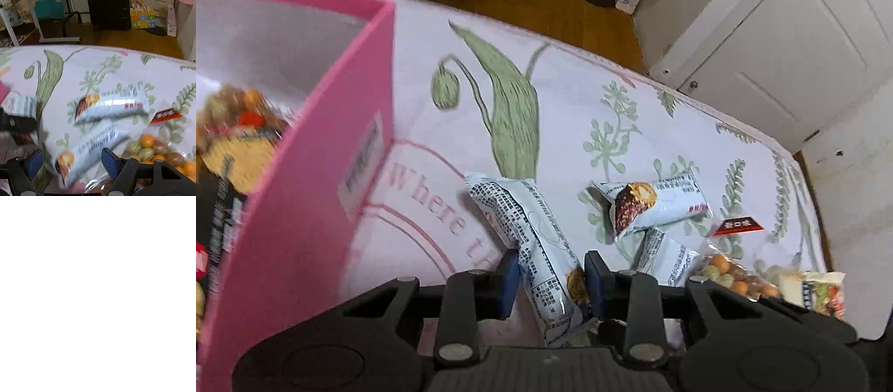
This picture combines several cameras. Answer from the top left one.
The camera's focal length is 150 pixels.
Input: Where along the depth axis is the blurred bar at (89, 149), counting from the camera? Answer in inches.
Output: 5.8 inches.
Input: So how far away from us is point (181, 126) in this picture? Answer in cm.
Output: 18.4 centimeters.
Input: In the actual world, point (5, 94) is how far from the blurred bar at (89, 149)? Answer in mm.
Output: 213 millimeters.
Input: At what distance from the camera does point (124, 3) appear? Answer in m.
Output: 1.123 meters.
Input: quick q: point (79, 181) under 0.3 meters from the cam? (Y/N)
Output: Y.
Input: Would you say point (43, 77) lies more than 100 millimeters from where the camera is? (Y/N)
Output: Y.
